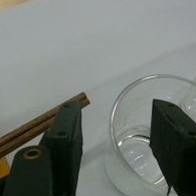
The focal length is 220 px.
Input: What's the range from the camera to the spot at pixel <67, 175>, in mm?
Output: ~73 mm
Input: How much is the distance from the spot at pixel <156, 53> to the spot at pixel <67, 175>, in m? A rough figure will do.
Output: ~0.22 m
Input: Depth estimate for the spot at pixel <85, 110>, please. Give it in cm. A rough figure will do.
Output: ~22 cm
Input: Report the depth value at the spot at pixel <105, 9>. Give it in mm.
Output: ~295 mm
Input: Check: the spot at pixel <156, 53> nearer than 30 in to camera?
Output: yes
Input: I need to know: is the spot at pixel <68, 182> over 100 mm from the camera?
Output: no
